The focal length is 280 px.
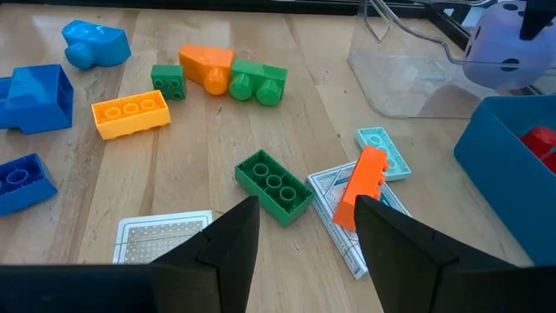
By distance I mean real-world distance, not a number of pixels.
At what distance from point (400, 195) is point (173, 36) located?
1.201 ft

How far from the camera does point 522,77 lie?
13.40 inches

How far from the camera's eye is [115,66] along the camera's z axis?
1.117ft

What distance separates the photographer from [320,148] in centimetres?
29.5

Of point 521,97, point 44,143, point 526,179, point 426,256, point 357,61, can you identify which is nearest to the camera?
point 426,256

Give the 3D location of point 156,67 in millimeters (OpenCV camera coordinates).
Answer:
(-132, -97, 299)

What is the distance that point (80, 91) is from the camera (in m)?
0.305

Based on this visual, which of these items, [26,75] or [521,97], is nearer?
[26,75]

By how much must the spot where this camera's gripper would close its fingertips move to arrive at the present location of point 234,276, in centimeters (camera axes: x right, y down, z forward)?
(-2.2, 1.1, -4.0)

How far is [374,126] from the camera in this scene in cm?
32.8

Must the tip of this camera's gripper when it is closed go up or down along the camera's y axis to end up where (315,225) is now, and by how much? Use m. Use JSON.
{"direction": "down", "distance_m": 0.038}

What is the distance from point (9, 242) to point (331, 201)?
239 mm

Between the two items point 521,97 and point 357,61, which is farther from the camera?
point 357,61

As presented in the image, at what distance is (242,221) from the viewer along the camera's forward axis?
80mm

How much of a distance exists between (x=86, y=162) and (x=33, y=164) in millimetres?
37

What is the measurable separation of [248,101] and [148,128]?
0.374 feet

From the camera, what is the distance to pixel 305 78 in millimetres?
374

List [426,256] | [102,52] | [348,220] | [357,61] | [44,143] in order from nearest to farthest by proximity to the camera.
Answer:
[426,256] → [348,220] → [44,143] → [102,52] → [357,61]

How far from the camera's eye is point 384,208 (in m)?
0.090

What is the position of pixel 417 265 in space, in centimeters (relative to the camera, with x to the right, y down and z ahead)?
(3.2, 2.5, 6.5)

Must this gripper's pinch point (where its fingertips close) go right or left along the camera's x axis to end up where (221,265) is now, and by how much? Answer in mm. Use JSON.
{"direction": "left", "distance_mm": 23}

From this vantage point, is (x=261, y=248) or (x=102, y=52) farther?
(x=102, y=52)

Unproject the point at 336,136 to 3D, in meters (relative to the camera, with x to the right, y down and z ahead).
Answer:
(0.063, -0.023, 0.309)

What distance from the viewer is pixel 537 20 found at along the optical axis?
11.71 inches

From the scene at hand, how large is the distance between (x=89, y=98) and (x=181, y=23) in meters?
0.198

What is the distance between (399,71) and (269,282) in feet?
0.806

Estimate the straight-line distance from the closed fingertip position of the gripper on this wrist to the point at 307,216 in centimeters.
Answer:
13.7
